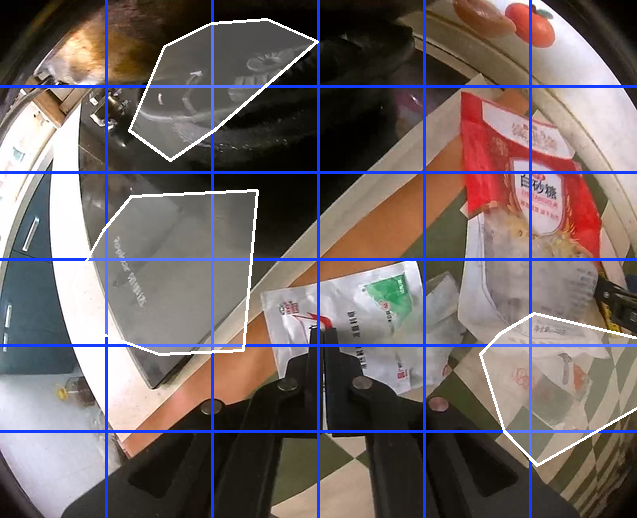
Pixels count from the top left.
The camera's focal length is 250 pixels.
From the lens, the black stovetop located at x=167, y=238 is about 14.3 cm away.
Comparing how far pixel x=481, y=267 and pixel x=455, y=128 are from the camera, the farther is pixel x=455, y=128.
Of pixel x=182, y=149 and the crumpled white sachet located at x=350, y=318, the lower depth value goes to the crumpled white sachet located at x=350, y=318.
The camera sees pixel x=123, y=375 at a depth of 12.8 cm.
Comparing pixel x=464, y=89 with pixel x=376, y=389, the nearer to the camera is pixel x=376, y=389.
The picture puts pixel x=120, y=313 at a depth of 13.6 cm.
